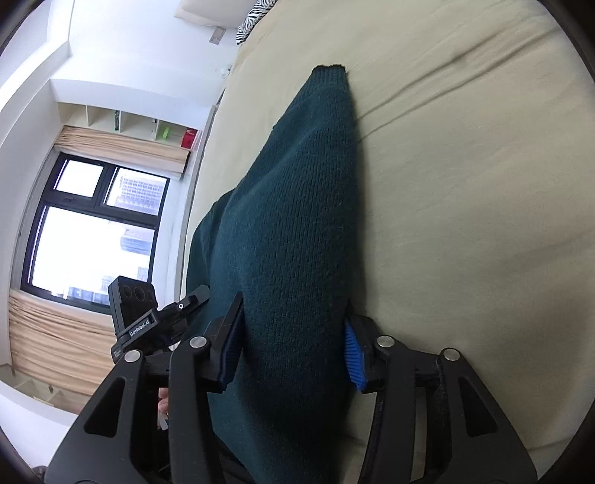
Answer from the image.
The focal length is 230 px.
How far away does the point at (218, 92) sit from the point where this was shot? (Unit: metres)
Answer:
The point at (218, 92) lies at roughly 1.81 metres from the camera.
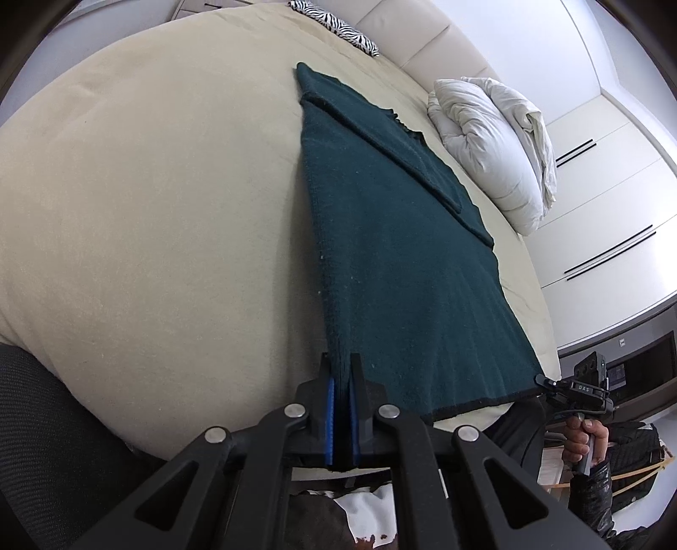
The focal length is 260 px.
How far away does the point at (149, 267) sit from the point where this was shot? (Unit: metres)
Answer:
The point at (149, 267) lies at roughly 0.10 metres from the camera.
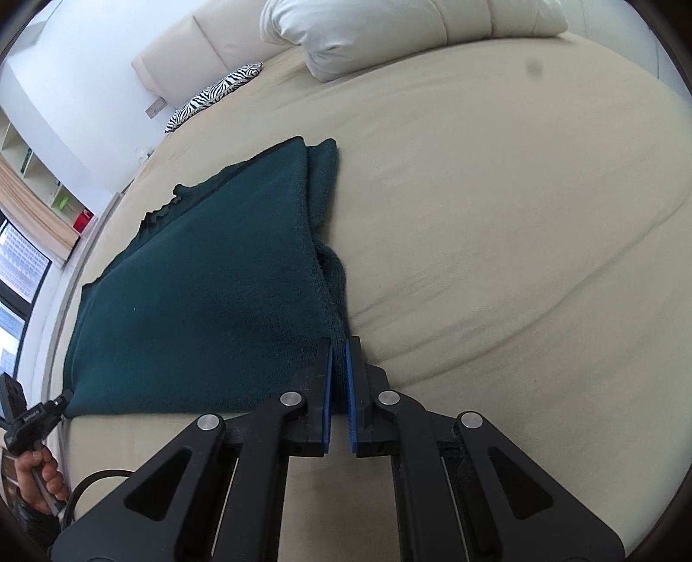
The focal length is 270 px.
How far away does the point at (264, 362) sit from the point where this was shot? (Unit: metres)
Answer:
The point at (264, 362) lies at roughly 0.14 metres from the camera.
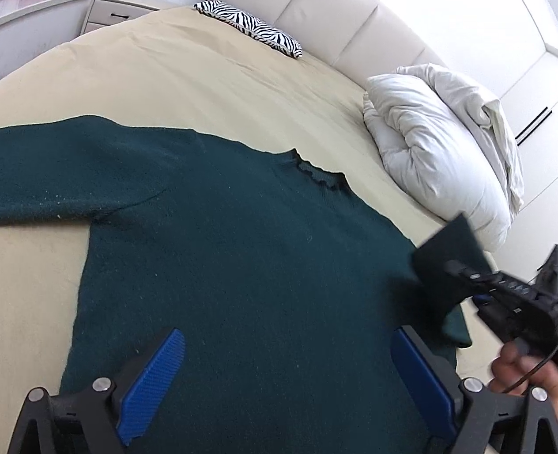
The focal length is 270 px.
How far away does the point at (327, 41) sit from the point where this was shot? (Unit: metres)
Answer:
The point at (327, 41) lies at roughly 1.36 metres from the camera.
